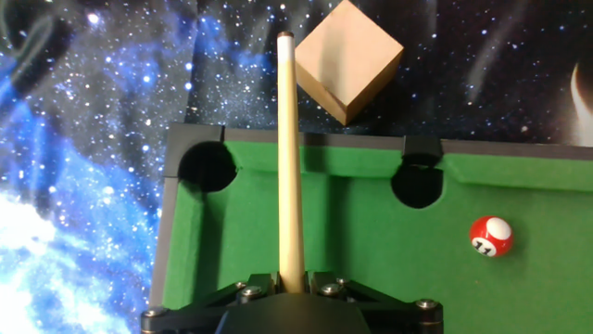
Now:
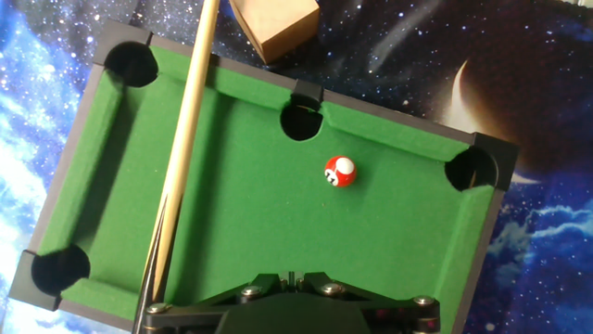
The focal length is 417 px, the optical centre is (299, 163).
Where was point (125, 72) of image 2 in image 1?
[198, 178]
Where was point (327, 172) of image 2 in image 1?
[477, 241]
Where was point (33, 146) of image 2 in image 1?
[107, 282]
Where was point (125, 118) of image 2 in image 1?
[211, 231]
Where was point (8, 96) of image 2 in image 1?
[70, 232]
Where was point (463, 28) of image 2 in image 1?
[562, 28]
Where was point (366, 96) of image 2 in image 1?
[476, 132]
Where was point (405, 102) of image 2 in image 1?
[524, 128]
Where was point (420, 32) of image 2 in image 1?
[514, 46]
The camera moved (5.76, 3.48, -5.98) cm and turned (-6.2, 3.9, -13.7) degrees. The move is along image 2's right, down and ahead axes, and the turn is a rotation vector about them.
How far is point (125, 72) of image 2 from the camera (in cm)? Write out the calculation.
Match in image 1: (198, 178)
Lens distortion: small
With the camera's turn undone = (198, 178) rotated by (6.2, -3.9, 13.7) degrees = (172, 105)
Disparity in x = 172 − 125 = 47 px
Pixels from centre = 172 − 299 = -127 px
Depth = (focal length × move right − pixels from centre × move ahead) ÷ disparity = (417 × 5.76 − (-127) × (-5.98)) ÷ 47 = (2401.92 − 759.46) ÷ 47 = 1642.46 ÷ 47 = 34.9 cm
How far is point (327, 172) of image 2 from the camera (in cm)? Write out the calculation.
Match in image 1: (477, 241)
Lens distortion: small
With the camera's turn undone = (477, 241) rotated by (6.2, -3.9, 13.7) degrees = (425, 229)
Disparity in x = 425 − 327 = 98 px
Pixels from centre = 425 − 299 = 126 px
Depth = (focal length × move right − pixels from centre × move ahead) ÷ disparity = (417 × 5.76 − 126 × (-5.98)) ÷ 98 = (2401.92 − (-753.48)) ÷ 98 = 3155.4 ÷ 98 = 32.2 cm
